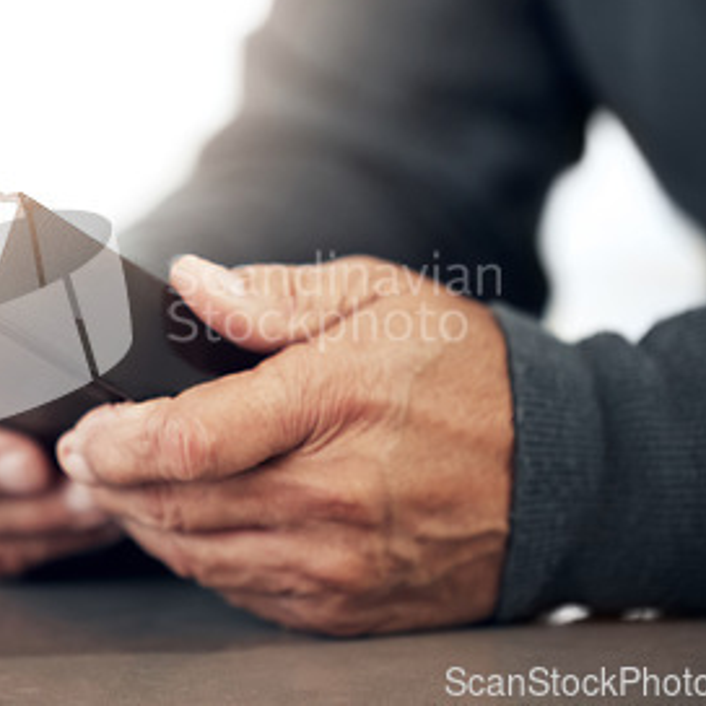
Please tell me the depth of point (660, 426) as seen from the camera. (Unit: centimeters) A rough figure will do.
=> 48 cm
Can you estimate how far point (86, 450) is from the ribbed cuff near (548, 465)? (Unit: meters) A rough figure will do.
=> 0.13 m
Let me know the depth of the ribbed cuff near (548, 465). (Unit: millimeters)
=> 466 mm
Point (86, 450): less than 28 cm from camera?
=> no
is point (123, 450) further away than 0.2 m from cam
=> yes
